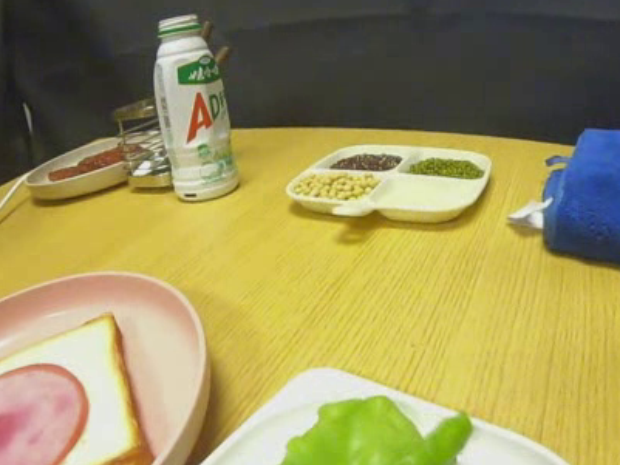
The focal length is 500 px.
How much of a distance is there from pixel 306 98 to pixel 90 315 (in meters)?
0.535

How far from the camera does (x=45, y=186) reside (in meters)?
0.548

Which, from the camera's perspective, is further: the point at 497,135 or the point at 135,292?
the point at 497,135

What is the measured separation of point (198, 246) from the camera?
1.240 feet

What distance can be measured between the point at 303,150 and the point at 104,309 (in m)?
0.376

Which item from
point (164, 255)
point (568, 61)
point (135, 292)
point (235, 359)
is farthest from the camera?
point (568, 61)

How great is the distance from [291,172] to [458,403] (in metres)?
0.383

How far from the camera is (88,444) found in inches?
6.33

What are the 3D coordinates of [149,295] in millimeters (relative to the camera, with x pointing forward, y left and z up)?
(265, 90, -37)

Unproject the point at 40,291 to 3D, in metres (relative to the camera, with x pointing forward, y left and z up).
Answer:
(0.289, 0.177, -0.034)

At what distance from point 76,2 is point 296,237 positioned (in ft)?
2.639

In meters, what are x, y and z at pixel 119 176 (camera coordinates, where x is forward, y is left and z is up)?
(0.560, 0.226, 0.084)

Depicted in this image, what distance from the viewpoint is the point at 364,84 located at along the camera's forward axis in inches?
26.65

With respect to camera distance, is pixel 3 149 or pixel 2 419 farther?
pixel 3 149

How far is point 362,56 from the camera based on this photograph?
660 mm

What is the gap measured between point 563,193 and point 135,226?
0.357 meters

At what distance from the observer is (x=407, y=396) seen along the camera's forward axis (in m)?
0.180

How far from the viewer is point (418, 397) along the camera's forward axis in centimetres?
18.9

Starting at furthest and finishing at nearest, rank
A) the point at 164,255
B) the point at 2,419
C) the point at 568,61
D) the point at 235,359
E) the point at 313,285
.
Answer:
the point at 568,61, the point at 164,255, the point at 313,285, the point at 235,359, the point at 2,419

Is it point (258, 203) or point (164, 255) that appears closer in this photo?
point (164, 255)

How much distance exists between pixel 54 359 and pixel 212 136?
0.963ft

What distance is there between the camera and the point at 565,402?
0.570 feet

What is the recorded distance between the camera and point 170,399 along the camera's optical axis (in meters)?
0.198
